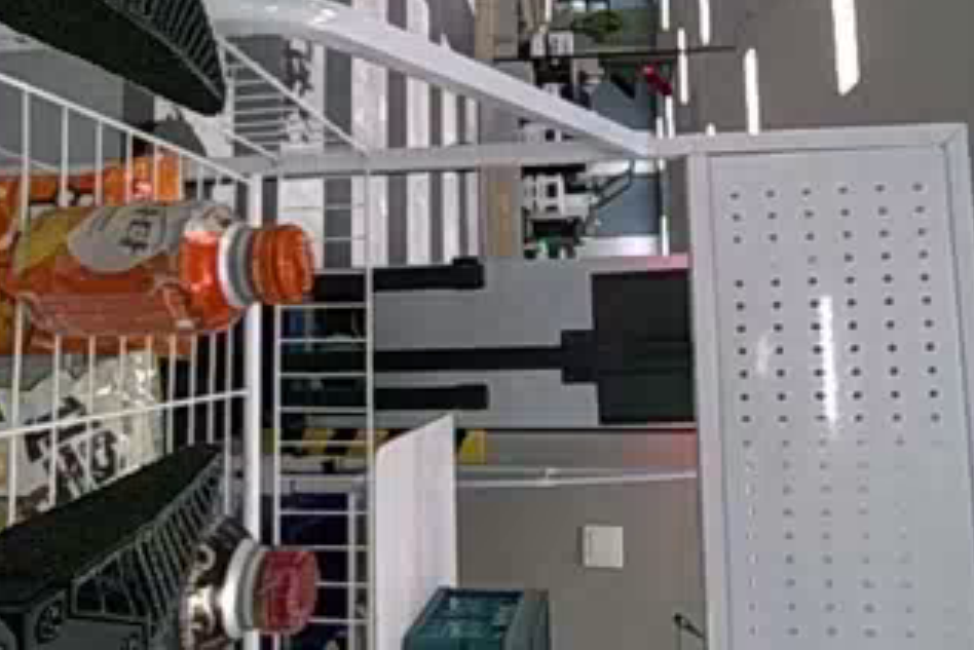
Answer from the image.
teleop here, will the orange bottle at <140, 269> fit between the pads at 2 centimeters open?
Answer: Nope.
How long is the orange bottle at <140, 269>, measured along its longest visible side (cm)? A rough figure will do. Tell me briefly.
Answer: About 14 centimeters.
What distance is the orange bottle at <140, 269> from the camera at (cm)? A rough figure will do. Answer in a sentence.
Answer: It's about 29 centimeters away.
